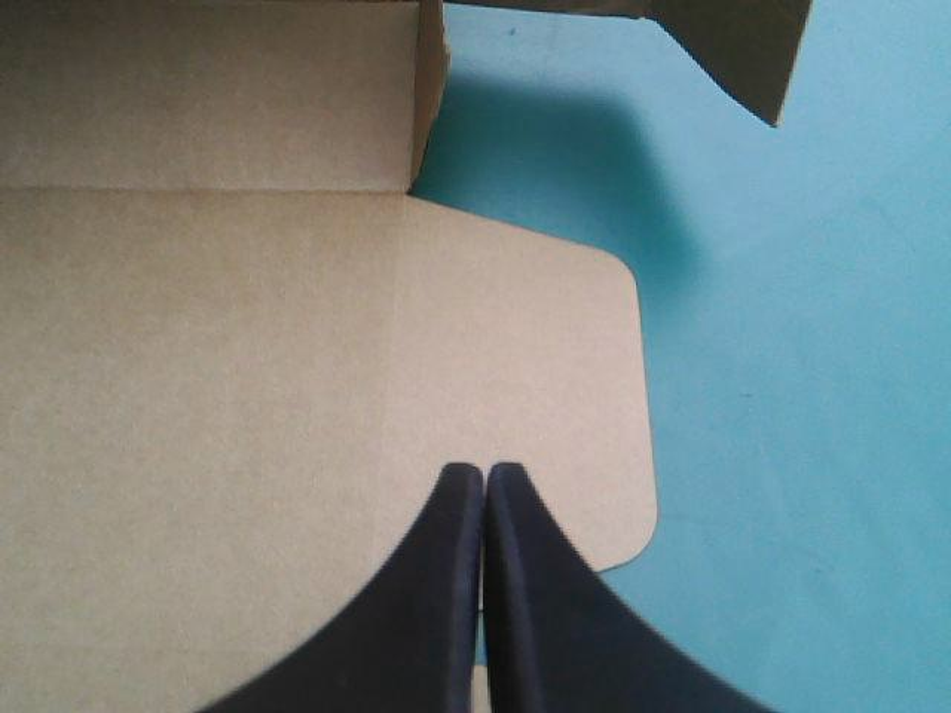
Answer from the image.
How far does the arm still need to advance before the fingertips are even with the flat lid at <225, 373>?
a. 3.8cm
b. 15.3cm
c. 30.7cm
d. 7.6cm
b
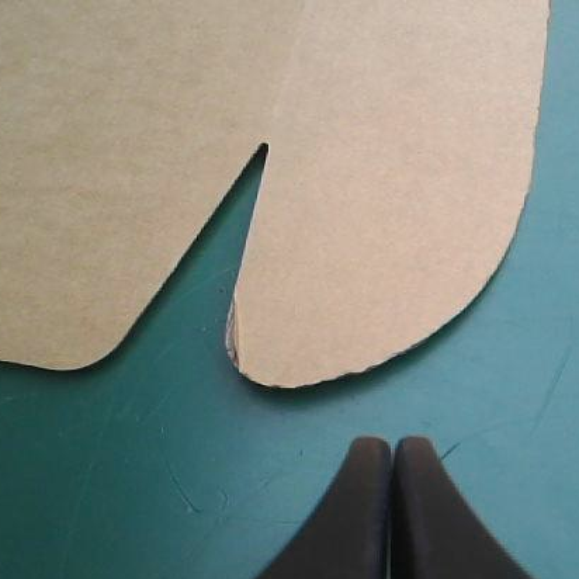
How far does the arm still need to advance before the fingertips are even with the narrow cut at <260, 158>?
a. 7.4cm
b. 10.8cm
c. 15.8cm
c
